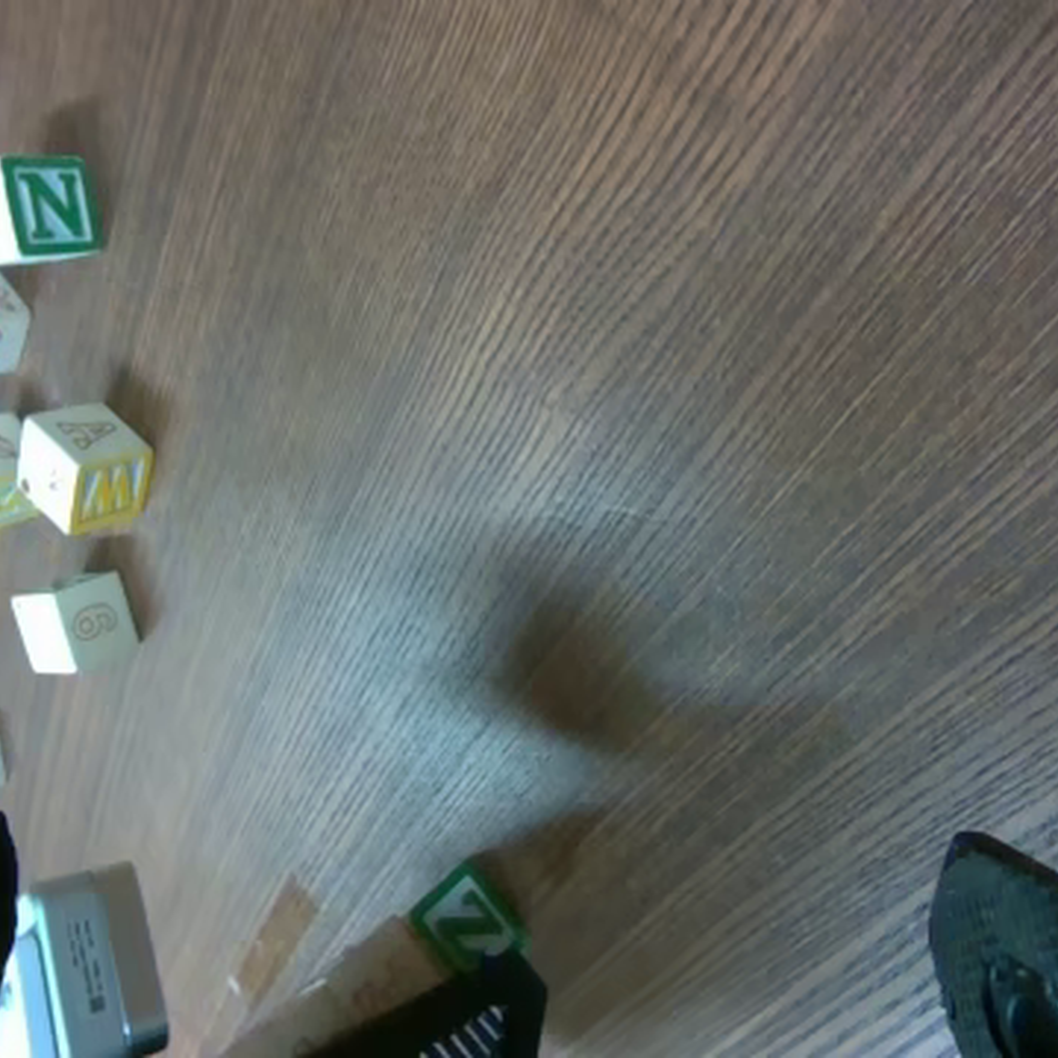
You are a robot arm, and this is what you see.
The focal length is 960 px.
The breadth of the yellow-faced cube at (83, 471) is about 4.3 centimetres.
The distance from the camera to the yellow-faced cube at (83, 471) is 30.5 centimetres.
